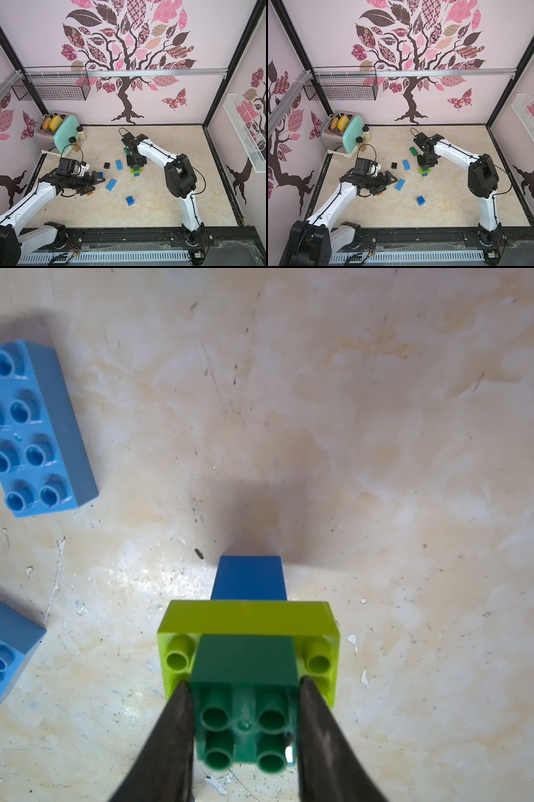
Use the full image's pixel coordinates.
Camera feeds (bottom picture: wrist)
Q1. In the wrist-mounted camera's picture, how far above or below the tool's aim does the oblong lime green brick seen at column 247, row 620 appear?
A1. 1.9 cm up.

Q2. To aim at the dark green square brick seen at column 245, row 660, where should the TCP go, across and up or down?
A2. 0.0 cm to the right, 1.8 cm up.

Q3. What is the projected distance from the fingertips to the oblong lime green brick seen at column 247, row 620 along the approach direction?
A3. 1.2 cm.

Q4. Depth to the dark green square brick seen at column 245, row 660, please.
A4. 8.5 cm.

